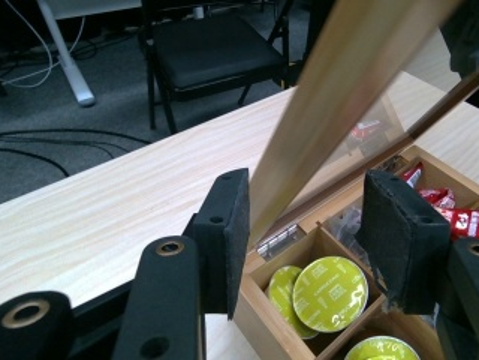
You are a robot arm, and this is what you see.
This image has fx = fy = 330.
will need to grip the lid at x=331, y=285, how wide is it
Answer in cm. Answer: 5.2cm
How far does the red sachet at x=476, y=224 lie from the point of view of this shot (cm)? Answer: 24.2cm
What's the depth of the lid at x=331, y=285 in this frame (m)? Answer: 0.224m
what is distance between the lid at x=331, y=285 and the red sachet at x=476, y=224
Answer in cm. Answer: 12.0cm
